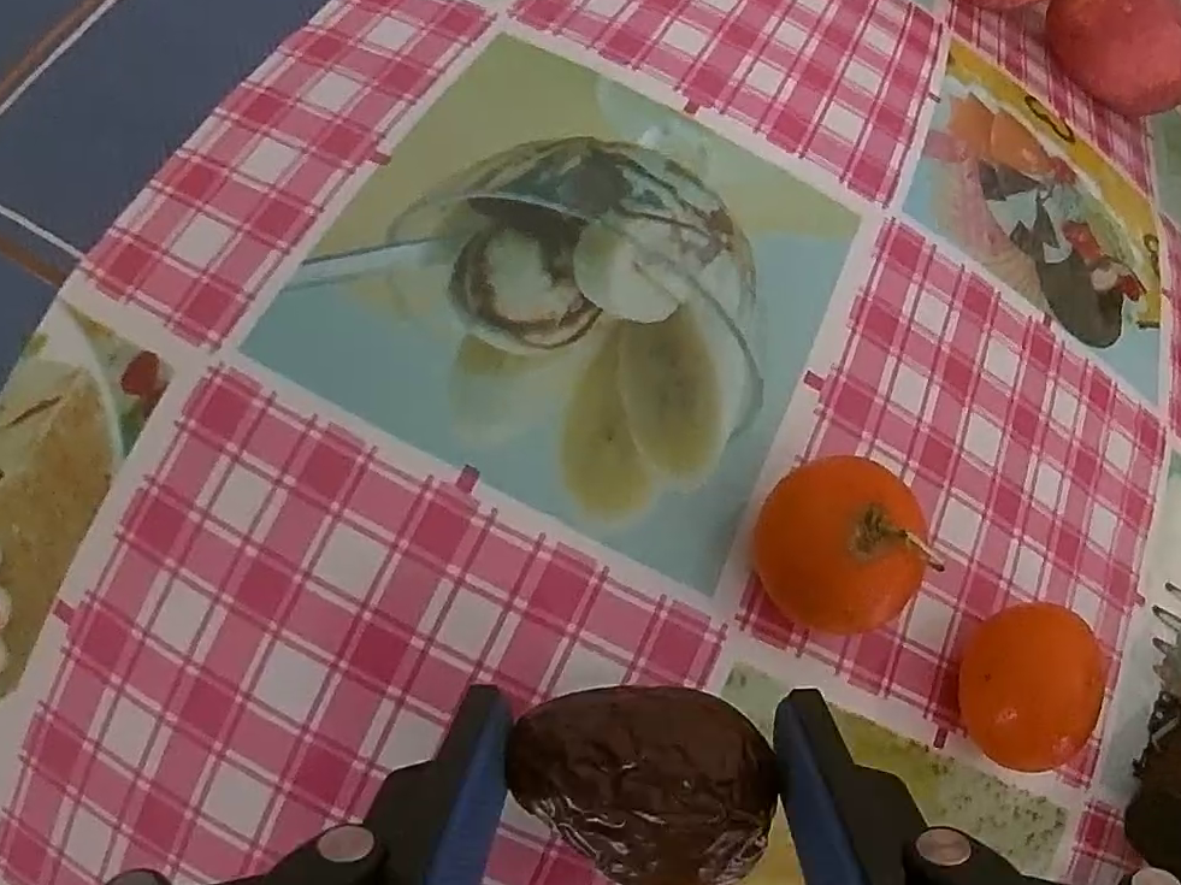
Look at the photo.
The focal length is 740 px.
[request] Is it true that the tangerine near (839, 555) is anywhere but the right half of the image?
(1) yes (2) no
[reply] 2
[request] To increase the gap between the orange near (1033, 664) and the tangerine near (839, 555) by moving only the orange near (1033, 664), do I sweep it right or left in the image?
(1) right (2) left
[reply] 1
